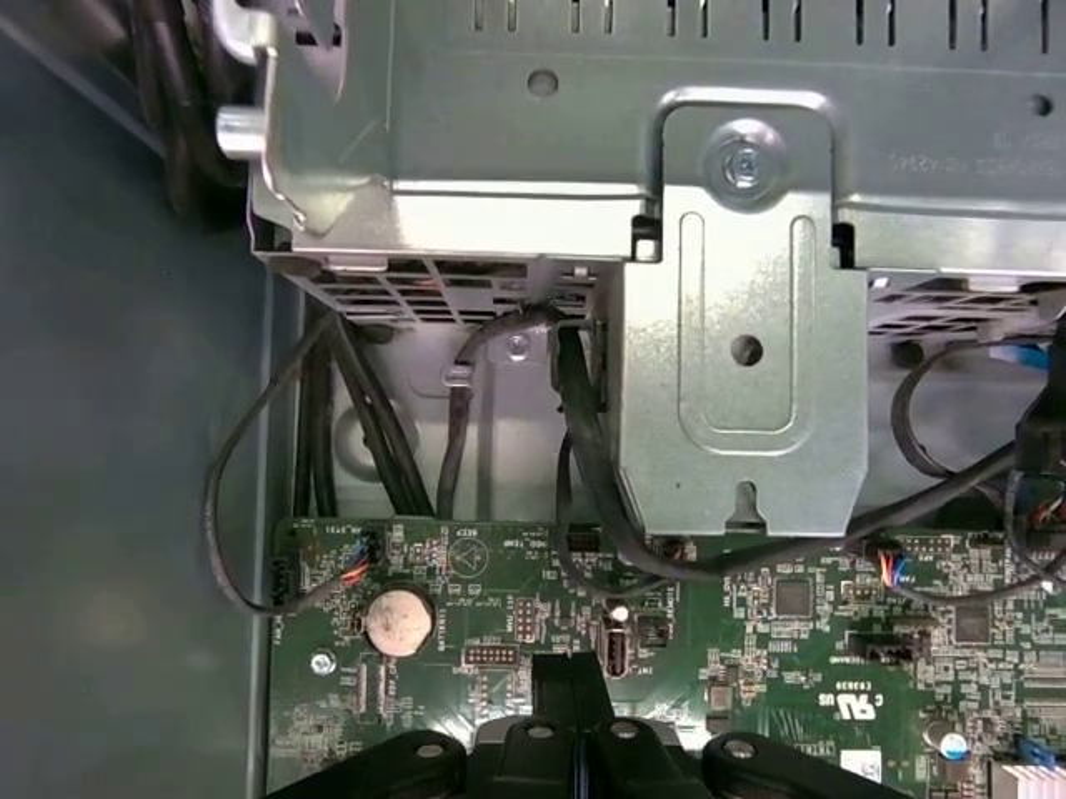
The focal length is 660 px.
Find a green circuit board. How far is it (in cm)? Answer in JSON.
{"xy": [787, 653], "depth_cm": 20.6}
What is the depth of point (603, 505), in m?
0.137
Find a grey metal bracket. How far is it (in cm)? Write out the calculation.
Pixel: (738, 333)
Edges: (737, 90), (737, 513)
Size in the image = 513 − 90 = 423 px
Real size ≈ 8.3 cm
Depth = focal length × real size ÷ size in the image = 660 × 8.3 ÷ 423 = 13.0 cm
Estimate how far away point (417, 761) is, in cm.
9.4
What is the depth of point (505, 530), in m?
0.206
